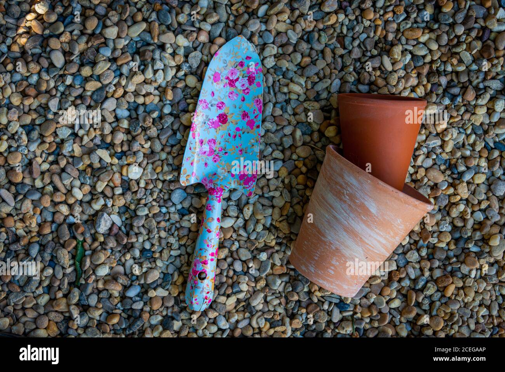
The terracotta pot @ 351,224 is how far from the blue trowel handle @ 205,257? 15.8 centimetres
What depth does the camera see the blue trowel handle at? 57.9 centimetres
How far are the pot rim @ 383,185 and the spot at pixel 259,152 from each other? 15.8 centimetres
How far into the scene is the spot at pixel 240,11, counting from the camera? 60.3 centimetres
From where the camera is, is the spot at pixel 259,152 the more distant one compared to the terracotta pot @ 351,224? Yes
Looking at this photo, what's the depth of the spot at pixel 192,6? 60.1 centimetres
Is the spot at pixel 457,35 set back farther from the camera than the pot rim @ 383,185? Yes
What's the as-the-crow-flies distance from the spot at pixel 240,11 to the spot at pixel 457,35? 24.1 centimetres
